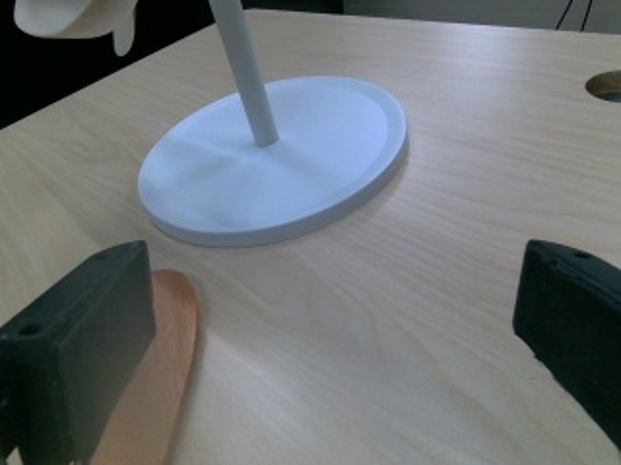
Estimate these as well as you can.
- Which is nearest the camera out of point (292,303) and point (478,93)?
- Point (292,303).
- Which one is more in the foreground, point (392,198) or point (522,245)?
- Point (522,245).
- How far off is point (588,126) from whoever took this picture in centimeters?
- 27.4 centimetres.
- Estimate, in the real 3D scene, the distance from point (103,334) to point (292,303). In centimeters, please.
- 15.0 centimetres.
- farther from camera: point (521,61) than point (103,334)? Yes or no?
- Yes.
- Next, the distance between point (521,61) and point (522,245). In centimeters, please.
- 21.3 centimetres.
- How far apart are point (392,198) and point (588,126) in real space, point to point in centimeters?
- 13.6 centimetres.
